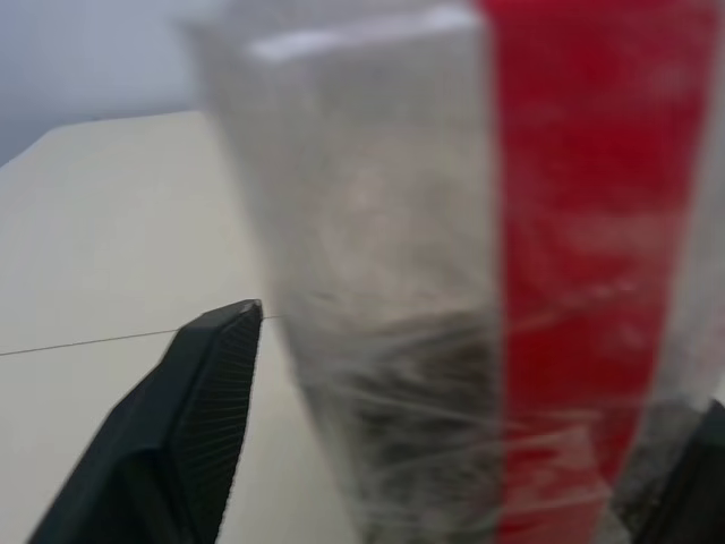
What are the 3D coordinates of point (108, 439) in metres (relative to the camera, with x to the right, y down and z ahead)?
(-0.033, 0.022, 0.057)

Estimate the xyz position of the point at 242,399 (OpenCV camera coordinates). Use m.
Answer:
(-0.023, 0.024, 0.084)

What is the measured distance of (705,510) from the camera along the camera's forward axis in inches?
2.35

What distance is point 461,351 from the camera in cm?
8.3

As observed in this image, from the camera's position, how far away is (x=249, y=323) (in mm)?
82

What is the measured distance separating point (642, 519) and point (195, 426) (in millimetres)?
69

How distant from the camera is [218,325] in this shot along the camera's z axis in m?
0.07

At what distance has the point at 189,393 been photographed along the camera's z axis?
65 millimetres

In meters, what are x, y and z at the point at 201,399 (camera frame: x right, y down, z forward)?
(-0.024, 0.019, 0.066)

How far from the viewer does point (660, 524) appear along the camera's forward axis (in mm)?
65

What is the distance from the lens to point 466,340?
8.7 centimetres

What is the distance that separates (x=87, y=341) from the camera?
0.23m

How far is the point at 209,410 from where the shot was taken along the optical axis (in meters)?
0.07
